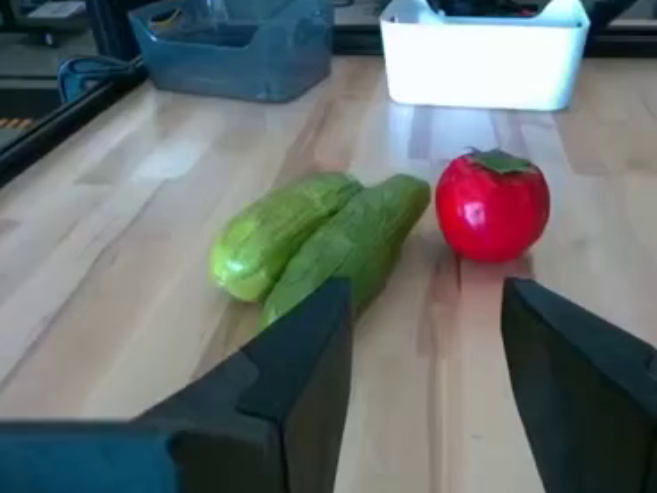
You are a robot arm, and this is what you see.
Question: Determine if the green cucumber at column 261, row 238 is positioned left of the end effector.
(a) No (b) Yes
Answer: (b) Yes

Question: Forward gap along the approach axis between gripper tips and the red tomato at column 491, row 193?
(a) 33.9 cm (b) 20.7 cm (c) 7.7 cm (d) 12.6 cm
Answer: (b) 20.7 cm

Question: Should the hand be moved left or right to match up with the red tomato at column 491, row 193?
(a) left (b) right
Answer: (b) right

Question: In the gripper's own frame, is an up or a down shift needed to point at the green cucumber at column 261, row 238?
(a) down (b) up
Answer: (a) down

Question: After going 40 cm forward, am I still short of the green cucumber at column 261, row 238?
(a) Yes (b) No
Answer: (b) No

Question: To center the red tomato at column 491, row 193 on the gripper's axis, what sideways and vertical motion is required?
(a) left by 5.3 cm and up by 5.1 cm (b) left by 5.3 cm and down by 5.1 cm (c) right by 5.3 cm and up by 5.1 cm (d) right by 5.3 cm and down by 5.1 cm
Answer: (d) right by 5.3 cm and down by 5.1 cm

